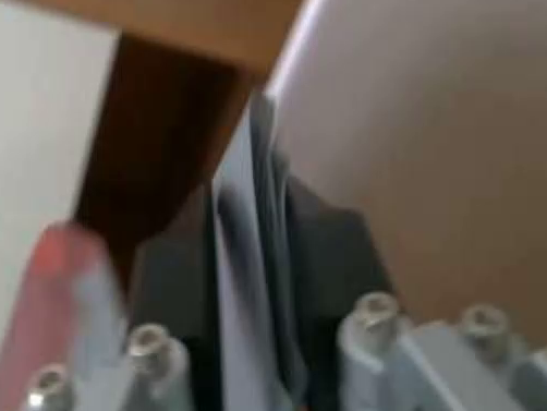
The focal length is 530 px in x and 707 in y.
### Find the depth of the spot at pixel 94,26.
33.0 cm

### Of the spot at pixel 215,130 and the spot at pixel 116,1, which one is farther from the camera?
the spot at pixel 215,130

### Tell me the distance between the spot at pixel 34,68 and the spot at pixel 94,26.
4.5 cm

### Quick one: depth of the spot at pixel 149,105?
74.7 cm

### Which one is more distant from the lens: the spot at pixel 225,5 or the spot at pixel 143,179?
the spot at pixel 143,179

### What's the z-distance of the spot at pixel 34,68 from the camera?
32.8 cm

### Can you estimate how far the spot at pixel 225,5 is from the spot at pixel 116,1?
10.2 cm

